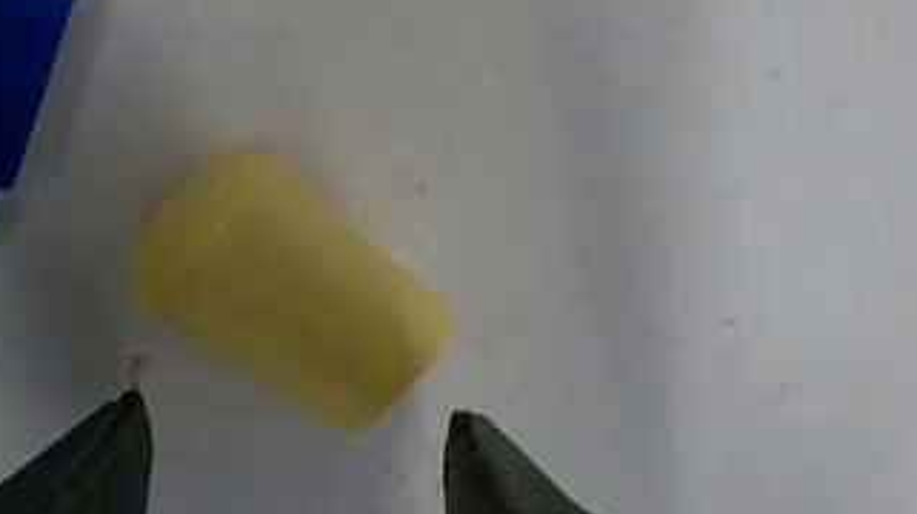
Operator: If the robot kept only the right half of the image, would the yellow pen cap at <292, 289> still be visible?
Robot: No.
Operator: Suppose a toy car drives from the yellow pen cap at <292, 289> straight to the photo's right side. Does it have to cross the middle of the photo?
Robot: Yes.
